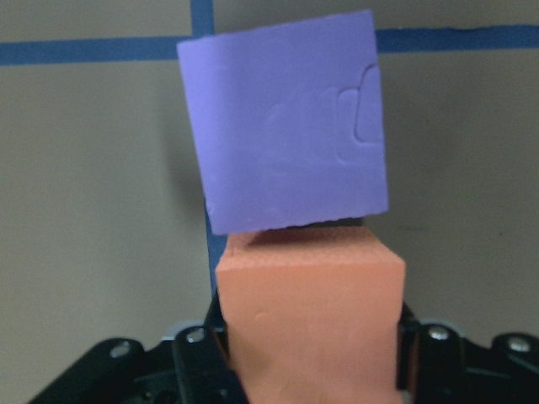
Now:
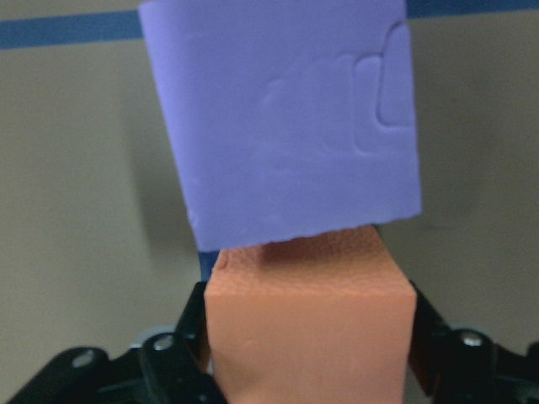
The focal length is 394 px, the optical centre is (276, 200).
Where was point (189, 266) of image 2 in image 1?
[199, 254]
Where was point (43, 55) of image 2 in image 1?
[86, 71]
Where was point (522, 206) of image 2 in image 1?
[485, 213]
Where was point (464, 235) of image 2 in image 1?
[435, 236]
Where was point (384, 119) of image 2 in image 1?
[360, 137]
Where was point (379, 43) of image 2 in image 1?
[357, 79]
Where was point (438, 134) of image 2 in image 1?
[414, 149]
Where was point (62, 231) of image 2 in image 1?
[92, 219]
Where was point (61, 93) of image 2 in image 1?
[99, 102]
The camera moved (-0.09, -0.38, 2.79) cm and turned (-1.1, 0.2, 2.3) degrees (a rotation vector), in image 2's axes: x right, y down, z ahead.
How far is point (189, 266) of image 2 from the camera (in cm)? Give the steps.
Same point in image 1: (199, 254)
Lens distortion: small
With the camera's turn undone = (199, 254) rotated by (1.1, -0.2, -2.3) degrees = (200, 249)
Shift in y = 249 - 266 = -17 px
Pixels from centre = 249 - 200 = 49 px
Depth = (focal length * move down - pixels from centre * move ahead) / shift = (394 * (-0.38) - 49 * 2.79) / (-17) = (-149.72 - 136.71) / (-17) = -286.43 / (-17) = 16.8 cm
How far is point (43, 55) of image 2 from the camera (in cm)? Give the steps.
Same point in image 1: (86, 71)
Lens distortion: small
With the camera's turn undone = (86, 71) rotated by (1.1, -0.2, -2.3) degrees = (78, 70)
Shift in x = 78 - 43 = 35 px
Pixels from centre = 78 - 276 = -198 px
Depth = (focal length * move right - pixels from centre * move ahead) / shift = (394 * (-0.09) - (-198) * 2.79) / 35 = (-35.46 - (-552.42)) / 35 = 516.96 / 35 = 14.8 cm
